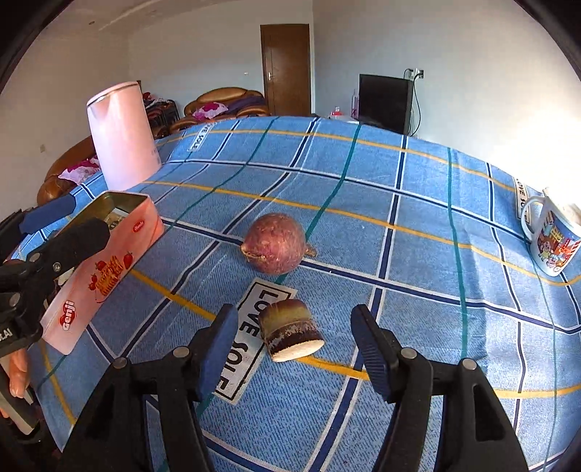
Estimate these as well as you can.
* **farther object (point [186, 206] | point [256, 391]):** point [186, 206]
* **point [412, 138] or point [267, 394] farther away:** point [412, 138]
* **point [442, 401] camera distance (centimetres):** 9.3
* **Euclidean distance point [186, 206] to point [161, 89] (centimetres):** 445.0
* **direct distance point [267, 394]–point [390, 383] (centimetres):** 8.4
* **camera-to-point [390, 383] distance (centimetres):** 6.0
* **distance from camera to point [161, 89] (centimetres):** 274.4
